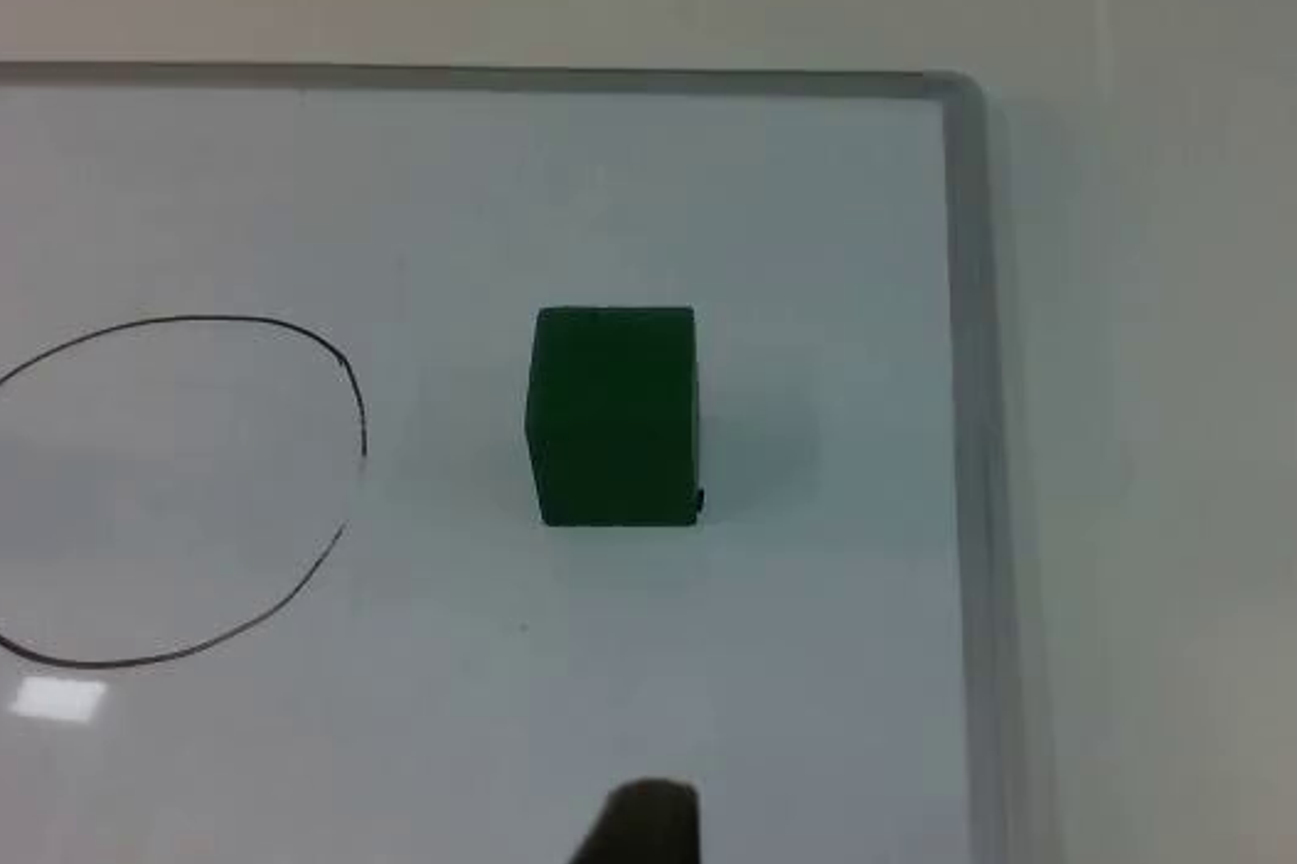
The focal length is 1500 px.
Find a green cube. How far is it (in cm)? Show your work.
Location: (614, 377)
Opposite edges: (614, 308), (614, 525)
Apparent span = 525 - 308 = 217 px
True span: about 6.7 cm
Depth = focal length * true span / apparent span = 1500 * 6.7 / 217 = 46.3 cm
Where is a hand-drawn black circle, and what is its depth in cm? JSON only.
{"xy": [178, 318], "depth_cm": 53.5}
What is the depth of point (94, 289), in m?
0.546
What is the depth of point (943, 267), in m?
0.539
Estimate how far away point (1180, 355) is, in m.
0.513
